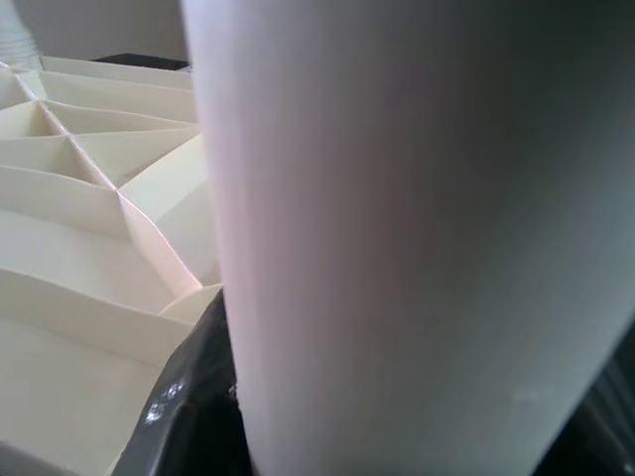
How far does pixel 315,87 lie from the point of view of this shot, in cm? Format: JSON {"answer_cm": 4.4}
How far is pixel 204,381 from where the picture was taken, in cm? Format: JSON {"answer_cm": 6.0}
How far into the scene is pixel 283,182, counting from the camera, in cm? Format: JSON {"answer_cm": 4.9}
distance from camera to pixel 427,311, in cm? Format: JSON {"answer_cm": 5.1}
